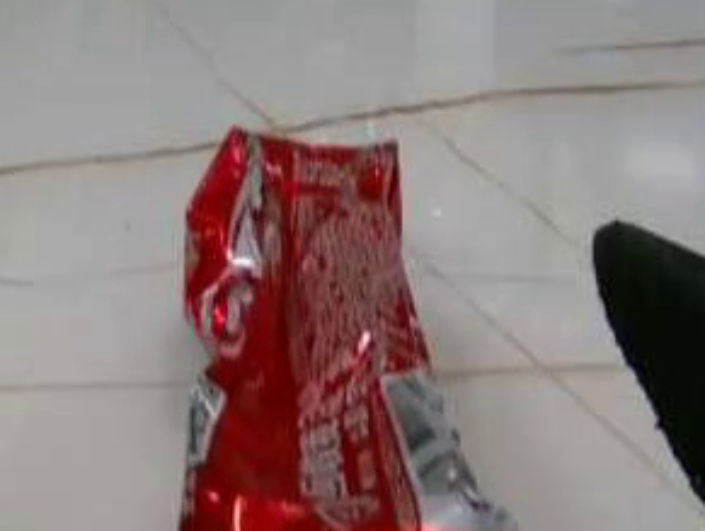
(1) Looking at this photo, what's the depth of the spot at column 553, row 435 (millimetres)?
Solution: 189 mm.
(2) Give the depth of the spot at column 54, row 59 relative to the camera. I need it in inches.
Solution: 13.9 in or so.
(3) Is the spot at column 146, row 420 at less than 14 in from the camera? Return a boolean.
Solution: True
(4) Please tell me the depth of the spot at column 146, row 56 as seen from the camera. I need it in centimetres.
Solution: Maybe 35.0 cm.
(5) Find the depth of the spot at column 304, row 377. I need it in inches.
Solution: Approximately 5.2 in.
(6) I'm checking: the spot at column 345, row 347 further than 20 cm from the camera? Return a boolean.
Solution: False
